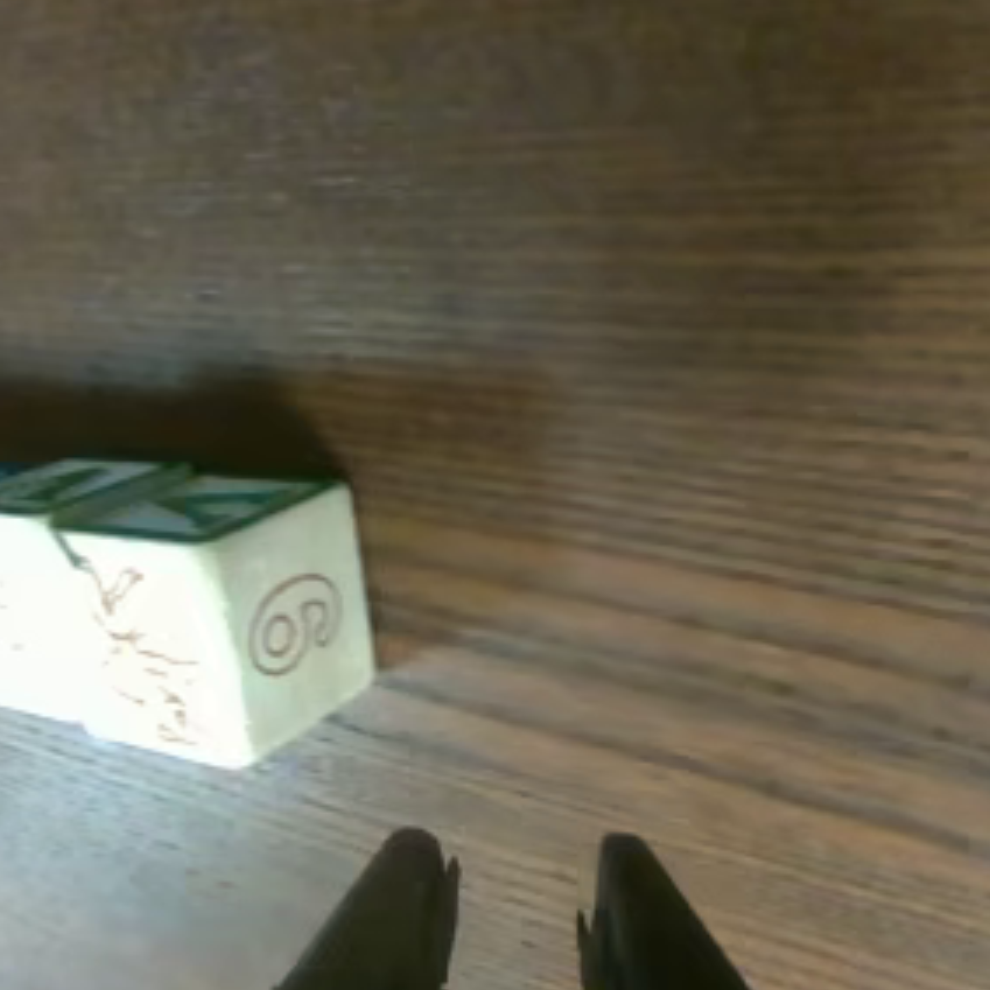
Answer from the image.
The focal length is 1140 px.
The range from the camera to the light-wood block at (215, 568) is 13.8cm.
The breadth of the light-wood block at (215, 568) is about 3.6cm.
